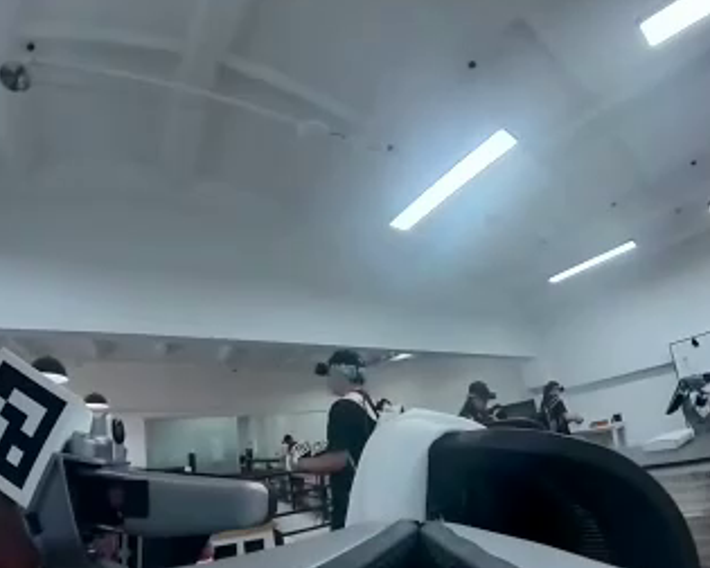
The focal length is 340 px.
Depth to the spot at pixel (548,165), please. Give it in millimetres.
About 3323 millimetres.

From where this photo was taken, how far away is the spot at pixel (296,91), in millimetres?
I'd estimate 2796 millimetres.

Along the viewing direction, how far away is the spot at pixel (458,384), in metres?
Around 5.733 metres.

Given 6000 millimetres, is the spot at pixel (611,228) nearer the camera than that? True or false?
true

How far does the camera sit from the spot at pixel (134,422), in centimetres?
That's 663.5 centimetres.

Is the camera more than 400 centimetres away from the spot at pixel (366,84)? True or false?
false

